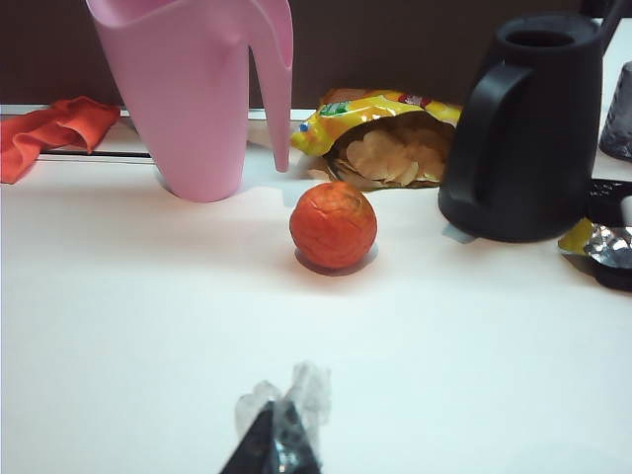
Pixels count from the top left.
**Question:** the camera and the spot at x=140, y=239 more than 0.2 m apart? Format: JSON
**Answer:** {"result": true}

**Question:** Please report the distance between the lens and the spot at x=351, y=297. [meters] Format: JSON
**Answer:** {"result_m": 0.364}

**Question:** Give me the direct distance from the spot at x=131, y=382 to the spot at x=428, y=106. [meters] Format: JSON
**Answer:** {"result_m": 0.399}

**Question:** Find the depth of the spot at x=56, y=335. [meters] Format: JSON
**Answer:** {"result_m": 0.342}

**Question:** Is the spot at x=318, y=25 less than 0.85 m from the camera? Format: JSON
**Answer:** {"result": true}

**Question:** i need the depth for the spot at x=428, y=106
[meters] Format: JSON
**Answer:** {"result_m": 0.502}

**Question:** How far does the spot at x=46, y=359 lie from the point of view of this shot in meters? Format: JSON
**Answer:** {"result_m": 0.323}

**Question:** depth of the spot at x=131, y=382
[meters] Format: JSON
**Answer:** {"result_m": 0.305}

